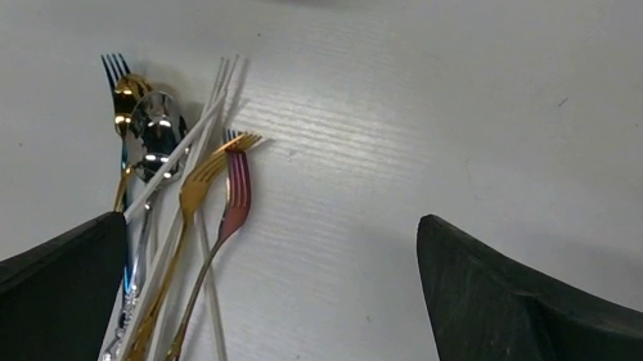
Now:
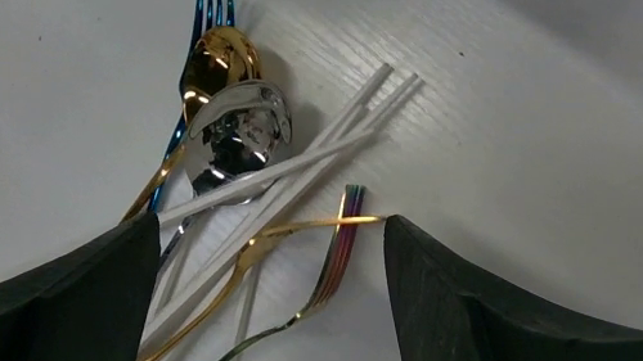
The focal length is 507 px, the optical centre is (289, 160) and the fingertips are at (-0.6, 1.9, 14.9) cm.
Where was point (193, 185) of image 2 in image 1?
[143, 180]
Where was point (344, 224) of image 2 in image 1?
[227, 149]
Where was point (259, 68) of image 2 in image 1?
[151, 86]
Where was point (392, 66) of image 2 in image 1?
[226, 57]
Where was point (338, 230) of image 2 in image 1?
[227, 155]
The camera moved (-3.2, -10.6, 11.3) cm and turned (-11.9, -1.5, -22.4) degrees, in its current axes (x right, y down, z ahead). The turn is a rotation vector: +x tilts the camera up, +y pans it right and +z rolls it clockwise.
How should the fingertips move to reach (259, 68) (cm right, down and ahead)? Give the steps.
In image 1: (151, 86)
Lens distortion: small
Corrected for the turn = (151, 86) rotated by (11.9, 1.5, 22.4) degrees = (218, -72)
Parallax in y = -72 - 68 = -140 px
Pixels from centre = -72 - 160 = -232 px
Depth = (focal length × move down - pixels from centre × move ahead) / parallax = (507 × (-10.6) - (-232) × 11.3) / (-140) = (-5374.2 - (-2621.6)) / (-140) = -2752.6 / (-140) = 19.7 cm
Right of the camera = (x - centre x) × depth / focal length = (259 - 289) × 19.7 / 507 = -1.2 cm
Down from the camera = (y - centre y) × depth / focal length = (68 - 160) × 19.7 / 507 = -3.6 cm
From the fingertips = (right, down, depth) - fingertips = (-1.2, -3.6, 19.7) - (-0.6, 1.9, 14.9) = (-0.6, -5.5, 4.8) cm
Would the fingertips close on that exact spot? no
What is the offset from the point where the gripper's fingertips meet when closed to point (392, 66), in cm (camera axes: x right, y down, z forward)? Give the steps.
In image 1: (226, 57)
Lens distortion: small
Corrected for the turn = (226, 57) rotated by (11.9, 1.5, 22.4) degrees = (303, -71)
Parallax in y = -71 - 66 = -137 px
Pixels from centre = -71 - 160 = -231 px
Depth = (focal length × move down - pixels from centre × move ahead) / parallax = (507 × (-10.6) - (-231) × 11.3) / (-137) = (-5374.2 - (-2610.3)) / (-137) = -2763.9 / (-137) = 20.2 cm
Right of the camera = (x - centre x) × depth / focal length = (392 - 289) × 20.2 / 507 = 4.1 cm
Down from the camera = (y - centre y) × depth / focal length = (66 - 160) × 20.2 / 507 = -3.7 cm
From the fingertips = (right, down, depth) - fingertips = (4.1, -3.7, 20.2) - (-0.6, 1.9, 14.9) = (4.7, -5.6, 5.3) cm
Would the fingertips close on that exact spot? no
